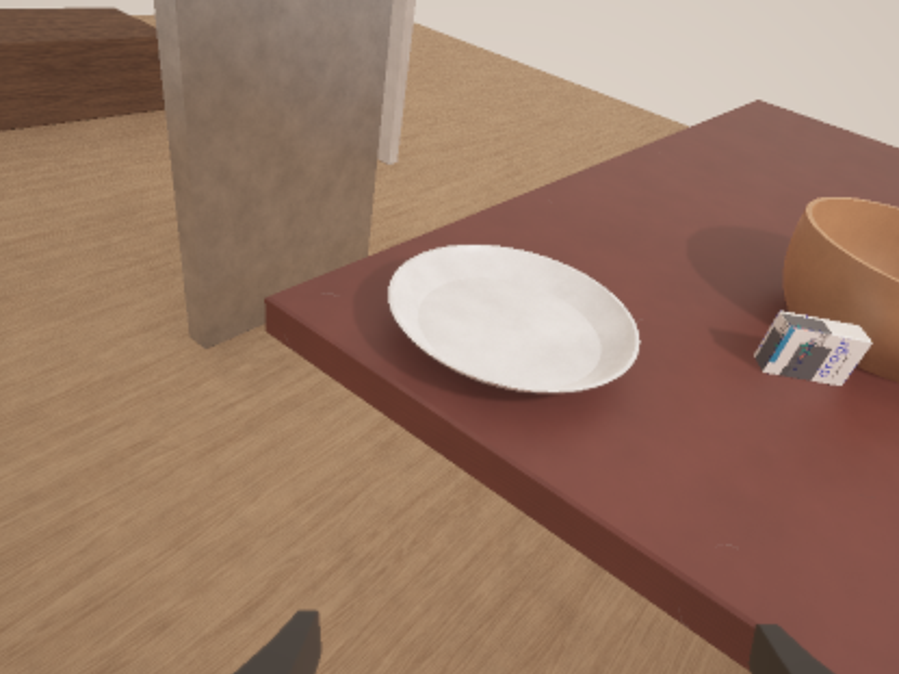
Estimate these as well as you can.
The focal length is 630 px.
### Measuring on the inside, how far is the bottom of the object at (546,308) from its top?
Approx. 1.6 centimeters.

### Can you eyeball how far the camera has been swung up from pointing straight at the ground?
Approx. 55 degrees.

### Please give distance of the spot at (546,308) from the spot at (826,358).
Approx. 19.3 centimeters.

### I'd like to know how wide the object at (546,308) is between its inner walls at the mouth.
Approx. 15.9 centimeters.

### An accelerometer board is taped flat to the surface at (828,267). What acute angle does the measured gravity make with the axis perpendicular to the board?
Approx. 87 degrees.

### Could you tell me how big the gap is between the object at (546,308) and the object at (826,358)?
Approx. 10.0 centimeters.

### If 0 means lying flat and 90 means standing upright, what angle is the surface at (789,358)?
Approx. 90 degrees.

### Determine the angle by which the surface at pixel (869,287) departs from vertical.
Approx. 2 degrees.

